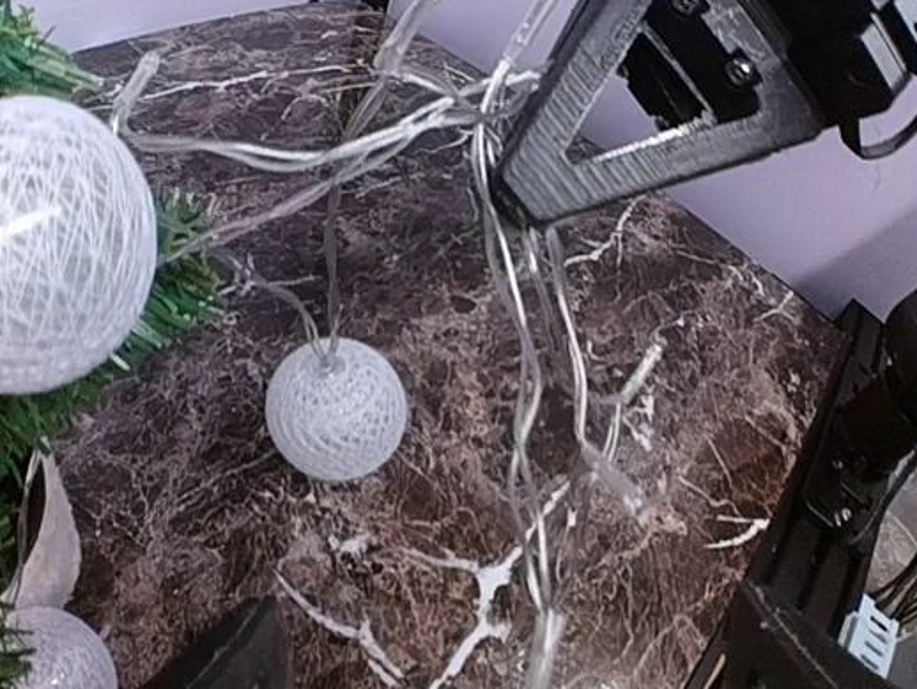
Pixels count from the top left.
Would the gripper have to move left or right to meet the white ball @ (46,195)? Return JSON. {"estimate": "left"}
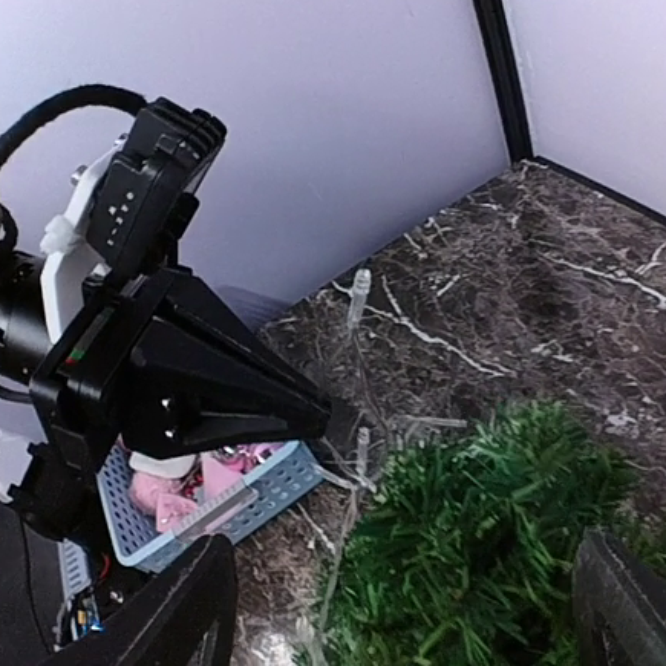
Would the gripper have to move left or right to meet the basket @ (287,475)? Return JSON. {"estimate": "left"}
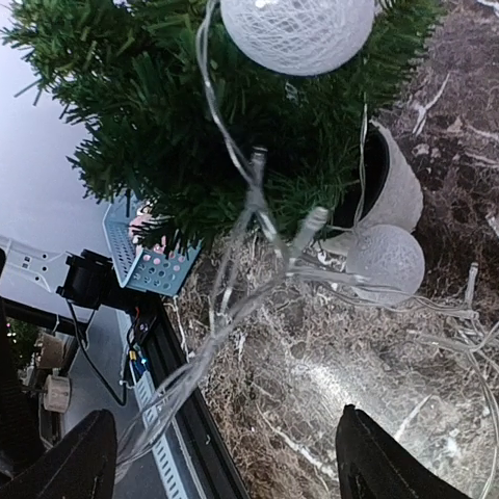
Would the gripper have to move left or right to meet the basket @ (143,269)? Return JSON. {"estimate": "left"}
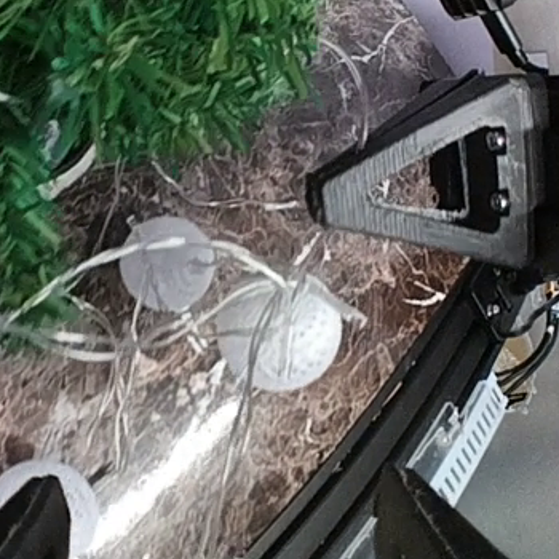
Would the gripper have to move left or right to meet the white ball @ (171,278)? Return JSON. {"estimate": "left"}
